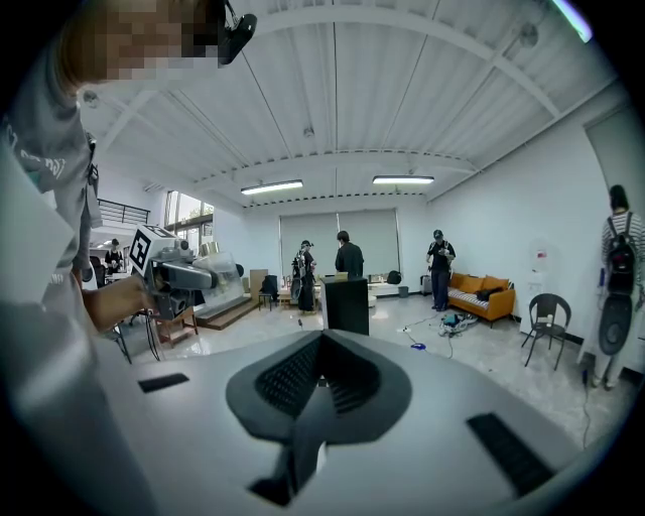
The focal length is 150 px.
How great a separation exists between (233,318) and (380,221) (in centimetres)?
434.4

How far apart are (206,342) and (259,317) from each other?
1248 mm

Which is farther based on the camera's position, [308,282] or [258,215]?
[258,215]

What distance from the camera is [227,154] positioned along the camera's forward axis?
180.6 centimetres

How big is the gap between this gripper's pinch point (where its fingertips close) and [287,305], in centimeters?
399.7

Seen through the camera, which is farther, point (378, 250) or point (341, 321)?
point (378, 250)

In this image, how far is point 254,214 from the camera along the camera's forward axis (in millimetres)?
4307

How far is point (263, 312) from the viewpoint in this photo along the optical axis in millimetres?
3317

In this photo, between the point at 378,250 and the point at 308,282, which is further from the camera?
the point at 378,250

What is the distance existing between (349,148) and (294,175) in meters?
1.232

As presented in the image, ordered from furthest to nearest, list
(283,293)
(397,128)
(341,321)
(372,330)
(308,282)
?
(283,293) → (308,282) → (372,330) → (397,128) → (341,321)

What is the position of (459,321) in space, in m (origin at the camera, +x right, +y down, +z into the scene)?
(2.068, 0.978, 1.764)

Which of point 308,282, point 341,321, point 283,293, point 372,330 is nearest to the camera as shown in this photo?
point 341,321

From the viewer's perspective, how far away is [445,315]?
210.0 cm

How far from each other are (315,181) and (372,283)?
2983 millimetres

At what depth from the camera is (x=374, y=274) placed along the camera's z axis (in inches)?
162.31

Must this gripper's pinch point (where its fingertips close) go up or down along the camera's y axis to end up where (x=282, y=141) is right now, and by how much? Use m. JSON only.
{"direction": "up", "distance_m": 1.647}

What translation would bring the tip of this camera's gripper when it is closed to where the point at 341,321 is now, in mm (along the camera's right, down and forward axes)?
(149, 452, 1035)

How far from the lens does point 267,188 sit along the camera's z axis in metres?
2.452

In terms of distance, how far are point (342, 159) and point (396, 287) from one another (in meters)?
3.376

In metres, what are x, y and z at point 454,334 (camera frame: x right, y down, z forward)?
(1.886, 1.101, 1.661)

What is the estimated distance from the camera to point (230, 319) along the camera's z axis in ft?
8.603

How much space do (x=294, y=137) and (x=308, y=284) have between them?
262.5 cm

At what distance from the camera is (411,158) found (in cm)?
202.2

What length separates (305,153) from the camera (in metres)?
2.080

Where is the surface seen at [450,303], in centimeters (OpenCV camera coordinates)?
(253.7, 91.5, 244.1)

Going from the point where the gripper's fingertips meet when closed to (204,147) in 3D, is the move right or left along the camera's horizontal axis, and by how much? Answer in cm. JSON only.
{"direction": "left", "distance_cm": 164.3}
